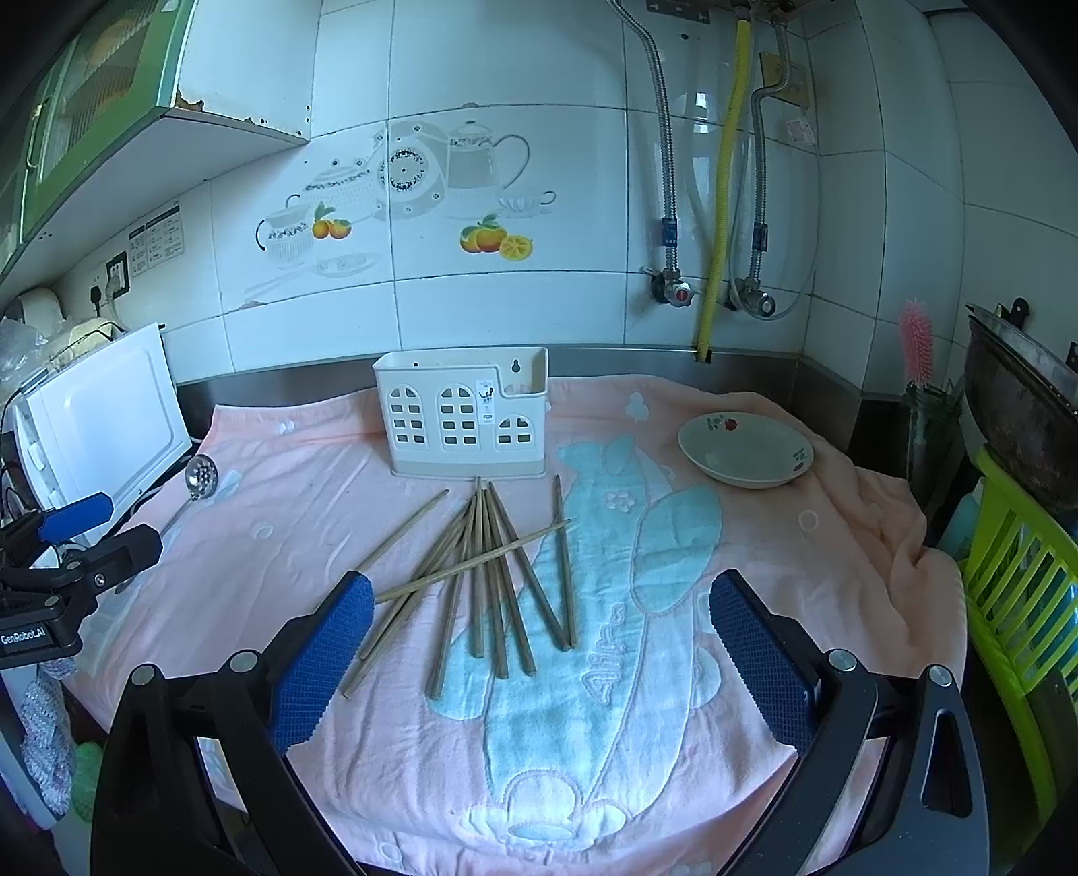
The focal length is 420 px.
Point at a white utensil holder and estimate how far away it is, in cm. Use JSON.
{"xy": [458, 412], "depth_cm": 44.5}
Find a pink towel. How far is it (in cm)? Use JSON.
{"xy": [634, 755], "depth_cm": 20.8}
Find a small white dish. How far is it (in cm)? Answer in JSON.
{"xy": [750, 451], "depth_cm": 50.9}
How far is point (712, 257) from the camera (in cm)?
50.1
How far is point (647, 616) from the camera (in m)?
0.31
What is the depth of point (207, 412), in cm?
58.2
